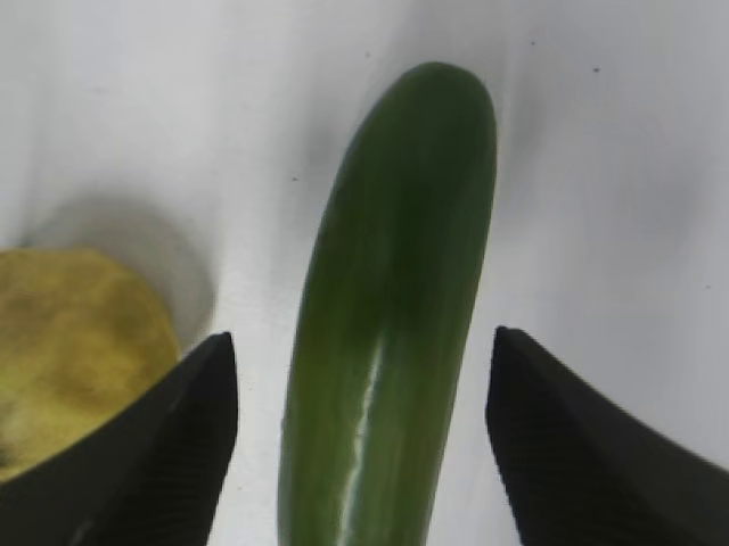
Sweeping your eyes across this photo in one direction, from which side, right or left, should you start so that the cucumber at pixel (392,308) is seen before the pear at pixel (75,341)?
a: left
b: right

b

If this shot were displayed unmirrored, unlike a selfie preview, is the cucumber at pixel (392,308) on the left or right of the pear at pixel (75,341)?
a: right
b: left

a

